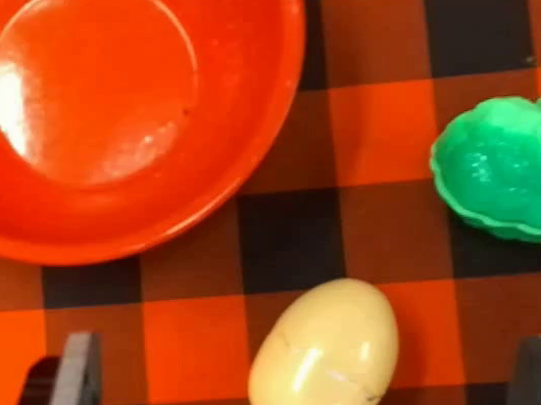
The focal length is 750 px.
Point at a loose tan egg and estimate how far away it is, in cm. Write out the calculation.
Location: (323, 365)
Edges: (272, 328), (379, 399)
Span in the image = √((379 - 272)² + (399 - 328)²) = 128 px
Physical span ≈ 4.3 cm
Distance from the camera = focal length · physical span / span in the image = 750 · 4.3 / 128 = 25.2 cm
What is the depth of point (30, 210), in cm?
28.8
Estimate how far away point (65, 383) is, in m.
0.134
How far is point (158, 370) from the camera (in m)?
0.295
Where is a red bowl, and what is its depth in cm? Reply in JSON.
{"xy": [80, 83], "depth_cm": 30.8}
